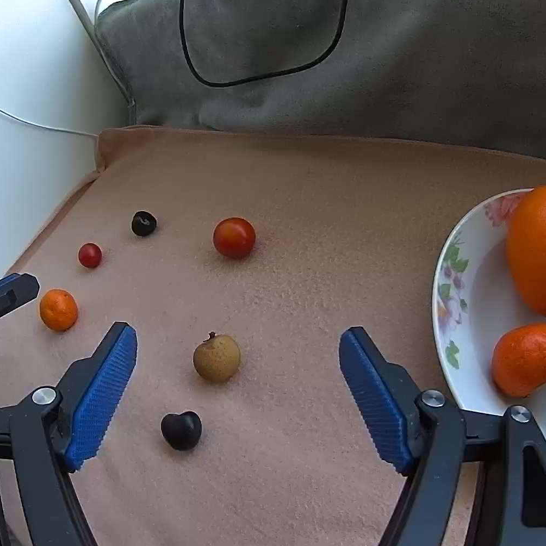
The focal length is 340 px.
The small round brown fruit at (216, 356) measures 1.2 inches across.
